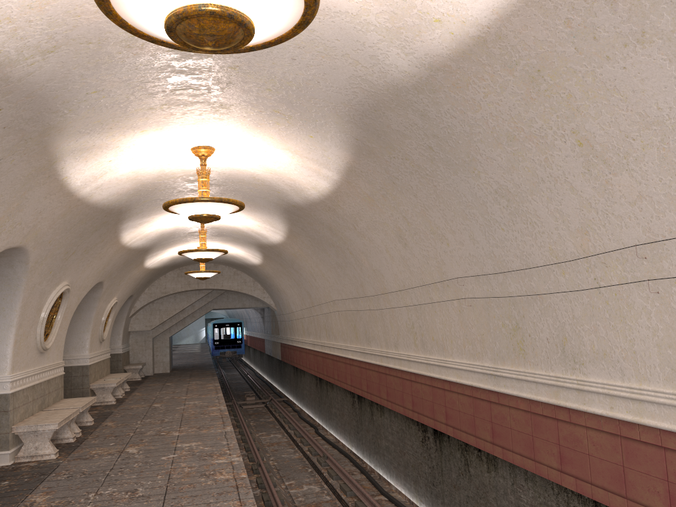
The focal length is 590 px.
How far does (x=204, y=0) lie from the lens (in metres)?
2.44

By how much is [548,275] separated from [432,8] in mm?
2373

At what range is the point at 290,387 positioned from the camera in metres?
20.8

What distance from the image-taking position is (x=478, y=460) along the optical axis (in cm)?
667

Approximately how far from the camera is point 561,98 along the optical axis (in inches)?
143

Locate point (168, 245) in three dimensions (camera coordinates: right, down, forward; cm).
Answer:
(-436, -20, 1508)

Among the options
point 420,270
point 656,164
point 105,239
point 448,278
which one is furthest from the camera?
point 105,239

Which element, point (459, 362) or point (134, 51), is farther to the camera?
point (459, 362)

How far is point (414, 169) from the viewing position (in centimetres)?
579

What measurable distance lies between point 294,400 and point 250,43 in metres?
18.1

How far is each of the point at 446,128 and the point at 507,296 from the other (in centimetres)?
177

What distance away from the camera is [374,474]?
34.4ft

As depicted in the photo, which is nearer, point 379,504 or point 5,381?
point 5,381

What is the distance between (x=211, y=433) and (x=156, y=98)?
6.11m

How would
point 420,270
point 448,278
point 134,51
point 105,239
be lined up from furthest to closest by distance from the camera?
point 105,239, point 420,270, point 448,278, point 134,51

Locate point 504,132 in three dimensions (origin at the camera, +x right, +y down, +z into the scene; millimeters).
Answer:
(1223, -892, 4312)

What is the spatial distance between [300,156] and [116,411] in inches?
337

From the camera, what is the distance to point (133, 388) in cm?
1756

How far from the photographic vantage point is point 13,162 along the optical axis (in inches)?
211

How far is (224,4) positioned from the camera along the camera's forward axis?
8.11 feet

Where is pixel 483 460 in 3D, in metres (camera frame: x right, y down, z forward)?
(1.63, 2.32, 6.57)

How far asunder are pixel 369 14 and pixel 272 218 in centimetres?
734

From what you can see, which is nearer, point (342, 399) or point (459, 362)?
point (459, 362)
